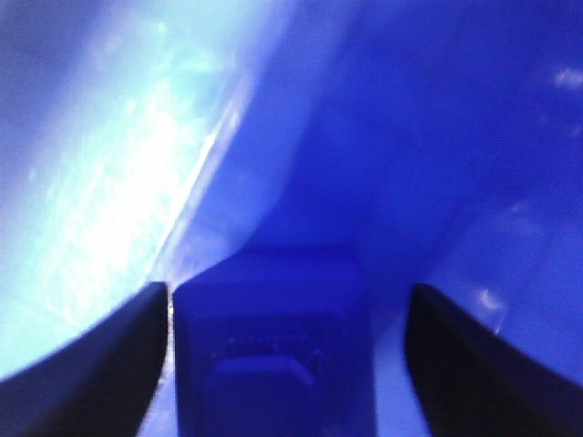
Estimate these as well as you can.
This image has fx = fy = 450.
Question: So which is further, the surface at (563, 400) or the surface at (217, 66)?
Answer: The surface at (217, 66)

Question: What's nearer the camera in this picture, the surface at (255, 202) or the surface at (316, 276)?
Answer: The surface at (316, 276)

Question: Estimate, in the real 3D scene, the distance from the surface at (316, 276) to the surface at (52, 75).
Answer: Approx. 15.0 centimetres

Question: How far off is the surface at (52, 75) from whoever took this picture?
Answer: Approx. 18.6 centimetres

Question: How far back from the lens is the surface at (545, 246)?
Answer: Approx. 17.1 centimetres

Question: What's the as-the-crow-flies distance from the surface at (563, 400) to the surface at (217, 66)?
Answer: Approx. 16.0 centimetres

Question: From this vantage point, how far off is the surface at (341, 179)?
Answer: Approx. 17.8 centimetres

